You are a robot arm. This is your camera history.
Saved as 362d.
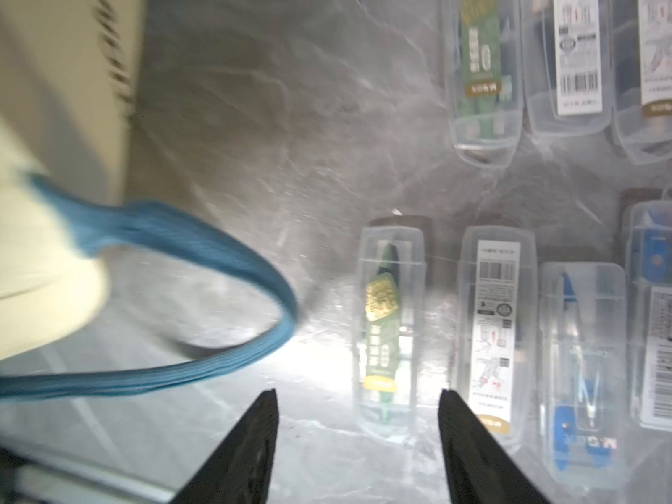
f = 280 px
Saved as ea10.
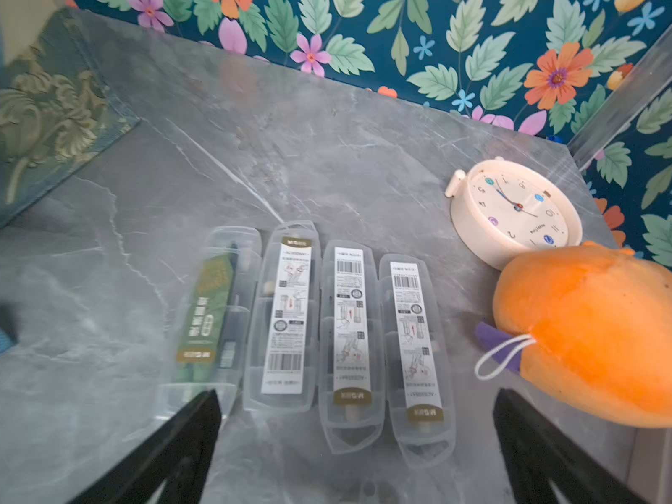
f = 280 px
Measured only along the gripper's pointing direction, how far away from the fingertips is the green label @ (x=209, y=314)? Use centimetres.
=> 8.7 centimeters
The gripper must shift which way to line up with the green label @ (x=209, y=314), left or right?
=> left
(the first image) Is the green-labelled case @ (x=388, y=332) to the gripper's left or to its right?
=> right
